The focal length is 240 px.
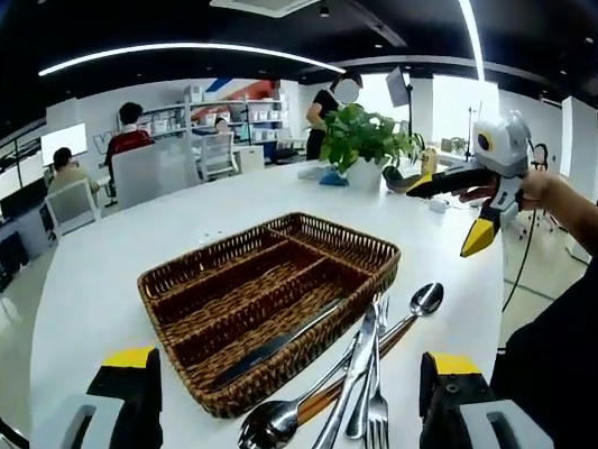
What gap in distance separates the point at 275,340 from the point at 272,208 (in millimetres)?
482

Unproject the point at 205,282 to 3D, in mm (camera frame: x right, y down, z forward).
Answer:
(-129, 79, 305)

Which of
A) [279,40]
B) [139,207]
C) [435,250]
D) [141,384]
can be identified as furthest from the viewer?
[279,40]

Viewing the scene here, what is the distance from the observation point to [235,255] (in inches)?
16.69

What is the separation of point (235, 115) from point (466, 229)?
14.243 ft

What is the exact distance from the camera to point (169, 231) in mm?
570

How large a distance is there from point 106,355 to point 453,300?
1.698 feet

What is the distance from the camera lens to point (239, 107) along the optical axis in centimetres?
402.0

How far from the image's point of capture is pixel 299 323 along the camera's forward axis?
28.3 cm

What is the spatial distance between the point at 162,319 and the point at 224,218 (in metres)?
0.403

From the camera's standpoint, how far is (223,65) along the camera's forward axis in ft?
12.088

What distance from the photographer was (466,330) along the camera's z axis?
241 mm

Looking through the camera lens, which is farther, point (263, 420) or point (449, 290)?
point (449, 290)

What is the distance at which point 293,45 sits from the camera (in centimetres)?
334.0

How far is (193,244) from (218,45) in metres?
3.902

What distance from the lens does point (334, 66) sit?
412.6 centimetres

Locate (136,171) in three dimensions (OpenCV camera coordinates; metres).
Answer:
(-0.782, -0.269, 0.934)

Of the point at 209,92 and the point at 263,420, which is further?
the point at 209,92

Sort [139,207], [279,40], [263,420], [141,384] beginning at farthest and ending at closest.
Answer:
[279,40] > [139,207] > [263,420] > [141,384]

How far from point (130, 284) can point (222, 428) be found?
332mm

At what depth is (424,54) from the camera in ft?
9.886

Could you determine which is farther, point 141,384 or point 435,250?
point 435,250

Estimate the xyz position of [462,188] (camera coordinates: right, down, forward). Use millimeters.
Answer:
(236, -55, 281)
